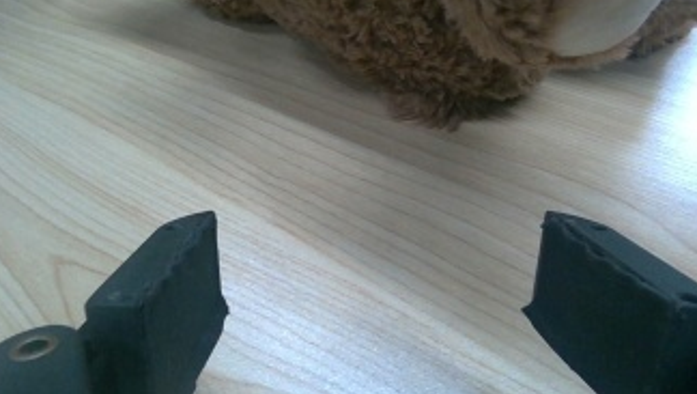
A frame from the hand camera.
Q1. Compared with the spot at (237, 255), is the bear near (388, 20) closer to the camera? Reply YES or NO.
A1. NO.

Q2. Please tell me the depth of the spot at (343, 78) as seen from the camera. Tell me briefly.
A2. 23.9 centimeters or so.

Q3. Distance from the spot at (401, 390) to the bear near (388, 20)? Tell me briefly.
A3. approx 14.1 centimeters

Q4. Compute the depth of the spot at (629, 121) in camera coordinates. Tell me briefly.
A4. About 20.2 centimeters.

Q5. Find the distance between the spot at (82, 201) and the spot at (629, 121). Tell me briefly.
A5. Just about 22.7 centimeters.

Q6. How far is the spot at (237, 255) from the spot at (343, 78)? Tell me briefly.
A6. ~11.9 centimeters

